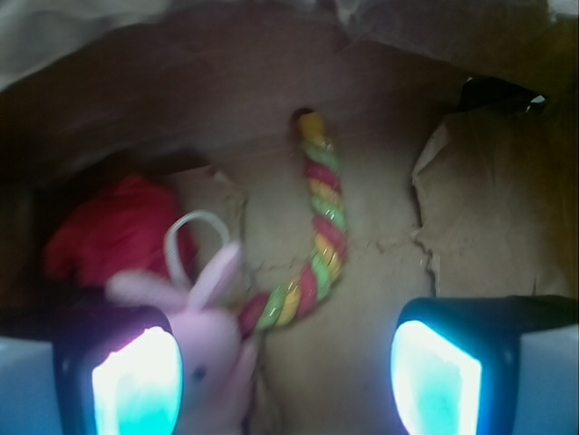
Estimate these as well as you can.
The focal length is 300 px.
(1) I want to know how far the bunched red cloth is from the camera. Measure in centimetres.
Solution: Maybe 15.1 cm.
